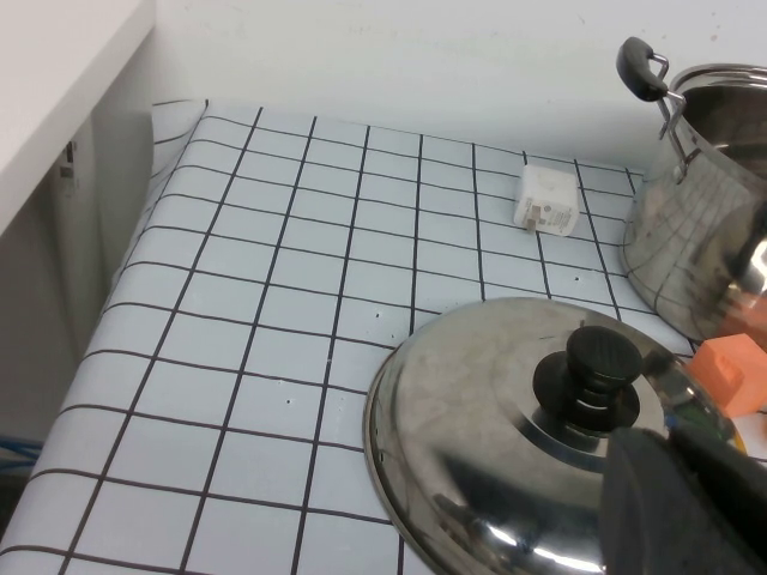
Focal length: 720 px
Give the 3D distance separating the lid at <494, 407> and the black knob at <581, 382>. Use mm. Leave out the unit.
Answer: 45
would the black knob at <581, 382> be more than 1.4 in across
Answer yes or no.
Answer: yes
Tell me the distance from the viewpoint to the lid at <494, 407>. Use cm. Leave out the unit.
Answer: 36.3
